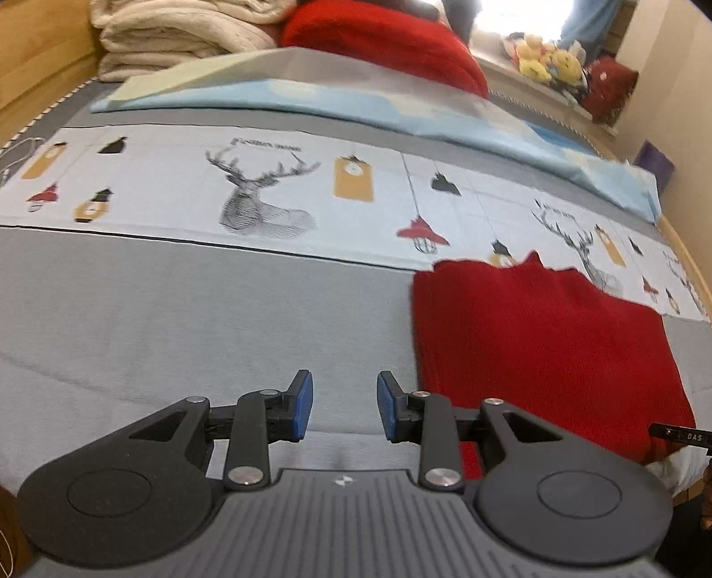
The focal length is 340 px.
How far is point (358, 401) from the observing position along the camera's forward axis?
293 mm

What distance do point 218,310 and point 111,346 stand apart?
0.121 meters

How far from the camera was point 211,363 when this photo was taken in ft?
0.928

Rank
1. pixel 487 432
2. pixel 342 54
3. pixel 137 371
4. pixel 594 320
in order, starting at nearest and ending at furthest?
pixel 487 432, pixel 137 371, pixel 594 320, pixel 342 54

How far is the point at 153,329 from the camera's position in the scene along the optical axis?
288mm

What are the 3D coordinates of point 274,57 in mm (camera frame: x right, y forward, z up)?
(-180, 616, 529)

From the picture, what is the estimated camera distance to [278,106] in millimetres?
624

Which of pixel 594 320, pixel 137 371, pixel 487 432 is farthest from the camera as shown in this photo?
pixel 594 320

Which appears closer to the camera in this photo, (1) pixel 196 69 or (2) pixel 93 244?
(2) pixel 93 244

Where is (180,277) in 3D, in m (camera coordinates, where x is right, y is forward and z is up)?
(-0.191, 0.332, 0.013)

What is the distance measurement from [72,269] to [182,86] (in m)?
0.516

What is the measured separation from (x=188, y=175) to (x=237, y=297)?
9.75 inches

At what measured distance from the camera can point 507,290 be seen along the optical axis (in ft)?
1.245

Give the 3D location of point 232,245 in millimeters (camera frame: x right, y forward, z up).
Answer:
(-145, 375, 52)

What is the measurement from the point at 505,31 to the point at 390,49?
1526 millimetres

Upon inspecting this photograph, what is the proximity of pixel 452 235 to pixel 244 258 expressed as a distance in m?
0.293

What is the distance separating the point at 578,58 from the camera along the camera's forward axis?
4.072 ft

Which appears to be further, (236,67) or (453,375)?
(236,67)

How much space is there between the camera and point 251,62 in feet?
1.980

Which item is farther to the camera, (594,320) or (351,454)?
(594,320)

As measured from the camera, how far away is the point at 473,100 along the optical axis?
0.774 metres

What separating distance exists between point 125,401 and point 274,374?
0.145 meters

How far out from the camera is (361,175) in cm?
52.5
